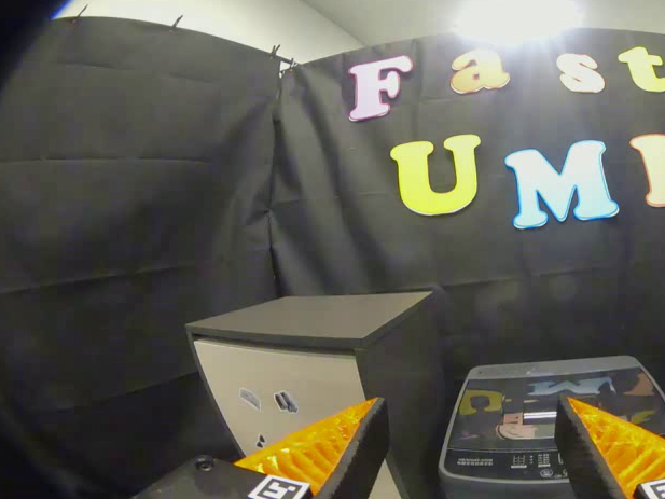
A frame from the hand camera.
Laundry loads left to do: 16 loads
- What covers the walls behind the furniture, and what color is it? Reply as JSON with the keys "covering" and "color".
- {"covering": "fabric sheets", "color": "black"}
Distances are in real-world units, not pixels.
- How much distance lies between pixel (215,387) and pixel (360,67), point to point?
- 44.2 inches.
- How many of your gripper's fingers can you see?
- Two fingers.
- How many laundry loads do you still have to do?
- There are 16 loads left to do.
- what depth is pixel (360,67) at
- 41.2 inches.
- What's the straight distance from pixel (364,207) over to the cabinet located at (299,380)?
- 26.4 inches.
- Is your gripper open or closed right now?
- It is open.
